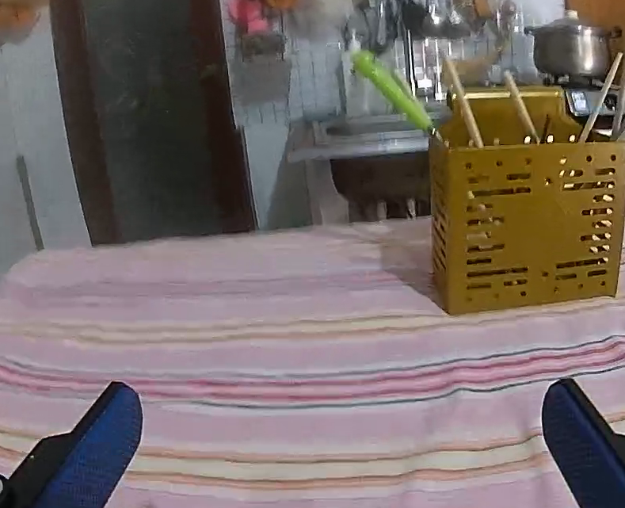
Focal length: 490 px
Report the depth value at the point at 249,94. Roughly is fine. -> 1.58 m
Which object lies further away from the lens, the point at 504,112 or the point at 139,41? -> The point at 139,41
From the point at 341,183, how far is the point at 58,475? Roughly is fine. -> 1.19 m
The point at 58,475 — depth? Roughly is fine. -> 0.07 m
